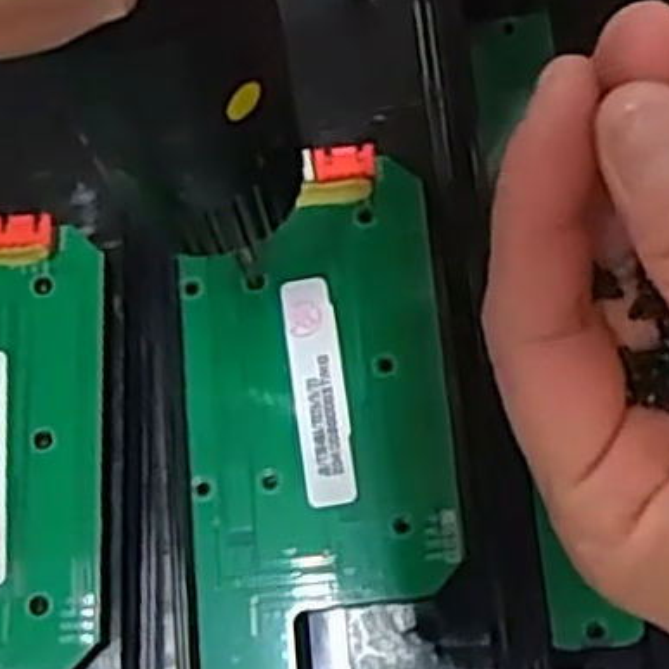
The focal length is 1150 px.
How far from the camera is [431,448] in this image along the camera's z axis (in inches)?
9.36

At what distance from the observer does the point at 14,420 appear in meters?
0.24

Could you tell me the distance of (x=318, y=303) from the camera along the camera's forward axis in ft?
0.81

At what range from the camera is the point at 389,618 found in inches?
9.26

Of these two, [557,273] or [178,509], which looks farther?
[178,509]

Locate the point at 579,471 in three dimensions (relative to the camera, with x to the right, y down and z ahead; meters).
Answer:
(0.037, 0.021, 0.173)

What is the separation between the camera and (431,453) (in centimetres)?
23.8

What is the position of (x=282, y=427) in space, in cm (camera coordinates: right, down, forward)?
(-1.1, 2.0, 24.2)

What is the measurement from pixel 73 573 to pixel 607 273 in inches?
4.90

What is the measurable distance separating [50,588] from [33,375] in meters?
0.04

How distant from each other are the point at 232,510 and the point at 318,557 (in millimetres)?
20

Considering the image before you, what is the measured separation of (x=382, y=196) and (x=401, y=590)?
0.09 m

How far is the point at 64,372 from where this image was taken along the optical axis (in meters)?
0.25

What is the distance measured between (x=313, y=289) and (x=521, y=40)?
0.245 ft

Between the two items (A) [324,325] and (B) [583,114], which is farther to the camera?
(A) [324,325]

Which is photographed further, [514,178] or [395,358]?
[395,358]

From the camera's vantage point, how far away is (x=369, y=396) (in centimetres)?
24.1

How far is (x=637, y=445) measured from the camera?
0.568 ft

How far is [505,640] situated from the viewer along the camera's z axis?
0.23m

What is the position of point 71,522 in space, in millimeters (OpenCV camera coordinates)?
(-54, 39, 238)
